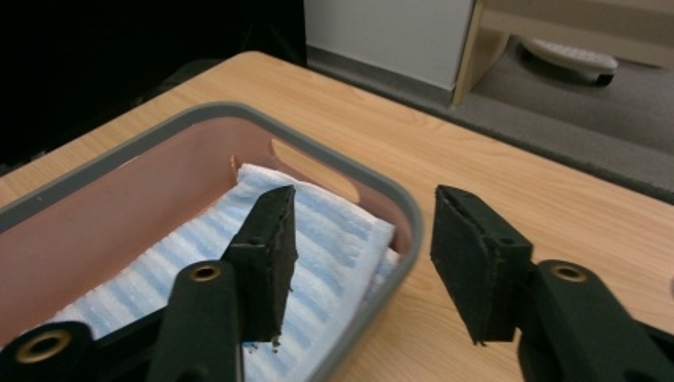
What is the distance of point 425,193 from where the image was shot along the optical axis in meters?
0.31

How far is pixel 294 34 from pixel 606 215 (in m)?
1.28

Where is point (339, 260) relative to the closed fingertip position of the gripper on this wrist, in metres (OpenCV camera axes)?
(-0.007, 0.036, 0.098)

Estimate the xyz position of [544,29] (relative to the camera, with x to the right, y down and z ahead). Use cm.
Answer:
(64.4, -49.9, 106.1)

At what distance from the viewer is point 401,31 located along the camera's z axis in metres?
1.30

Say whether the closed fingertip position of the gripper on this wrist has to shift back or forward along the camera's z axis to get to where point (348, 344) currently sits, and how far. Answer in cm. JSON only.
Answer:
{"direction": "forward", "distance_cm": 2.6}

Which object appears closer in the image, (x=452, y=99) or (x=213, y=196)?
(x=213, y=196)

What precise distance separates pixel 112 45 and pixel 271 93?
1.07 metres

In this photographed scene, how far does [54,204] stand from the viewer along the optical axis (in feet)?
0.68

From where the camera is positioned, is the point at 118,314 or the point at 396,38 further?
the point at 396,38

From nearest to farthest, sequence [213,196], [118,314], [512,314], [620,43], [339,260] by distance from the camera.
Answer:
[512,314], [339,260], [118,314], [213,196], [620,43]

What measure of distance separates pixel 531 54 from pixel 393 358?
1.84 metres

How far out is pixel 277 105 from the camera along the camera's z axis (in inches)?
15.99

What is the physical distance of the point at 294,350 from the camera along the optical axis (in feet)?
0.66

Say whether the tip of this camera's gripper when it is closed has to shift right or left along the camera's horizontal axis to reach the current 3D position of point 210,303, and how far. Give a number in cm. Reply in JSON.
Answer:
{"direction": "left", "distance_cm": 3.1}

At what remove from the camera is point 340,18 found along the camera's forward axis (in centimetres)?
141.7

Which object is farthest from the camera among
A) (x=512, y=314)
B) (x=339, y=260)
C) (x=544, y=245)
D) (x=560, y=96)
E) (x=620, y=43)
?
(x=560, y=96)

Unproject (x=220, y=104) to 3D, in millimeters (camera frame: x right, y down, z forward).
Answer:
(-86, -64, 254)

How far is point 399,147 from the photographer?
1.146ft

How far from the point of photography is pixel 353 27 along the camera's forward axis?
1412mm

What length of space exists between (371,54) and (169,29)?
78.4cm

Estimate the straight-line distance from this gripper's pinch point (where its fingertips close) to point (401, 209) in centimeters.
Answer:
8.2

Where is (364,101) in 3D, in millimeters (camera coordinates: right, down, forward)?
(34, -105, 407)

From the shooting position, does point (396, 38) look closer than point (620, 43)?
No

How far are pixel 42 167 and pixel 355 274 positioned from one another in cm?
34.7

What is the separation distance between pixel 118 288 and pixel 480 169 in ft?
1.04

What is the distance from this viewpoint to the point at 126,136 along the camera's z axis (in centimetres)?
37.8
